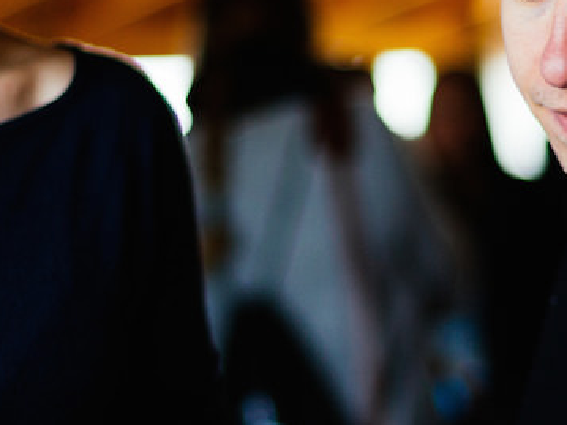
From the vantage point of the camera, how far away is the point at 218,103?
2435 mm

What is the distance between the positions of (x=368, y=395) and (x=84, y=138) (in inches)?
44.9

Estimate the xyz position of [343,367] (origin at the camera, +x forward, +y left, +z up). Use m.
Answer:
(2.29, -0.10, -0.27)

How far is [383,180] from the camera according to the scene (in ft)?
7.73

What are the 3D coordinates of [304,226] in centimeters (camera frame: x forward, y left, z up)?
(232, -4, -3)

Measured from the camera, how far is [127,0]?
1063cm

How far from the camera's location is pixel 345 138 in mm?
2327

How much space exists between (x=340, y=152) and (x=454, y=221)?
1.64 m

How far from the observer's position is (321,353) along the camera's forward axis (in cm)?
229

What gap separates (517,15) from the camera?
106cm

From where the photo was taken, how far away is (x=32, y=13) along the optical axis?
33.9 feet

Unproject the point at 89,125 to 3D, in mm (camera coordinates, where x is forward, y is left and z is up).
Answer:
(1271, 184, 82)

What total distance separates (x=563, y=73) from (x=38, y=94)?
528 mm

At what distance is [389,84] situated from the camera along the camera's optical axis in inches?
540

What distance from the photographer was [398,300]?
7.77ft

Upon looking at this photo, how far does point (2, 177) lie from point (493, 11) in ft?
40.5

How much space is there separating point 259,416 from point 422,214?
1.59ft
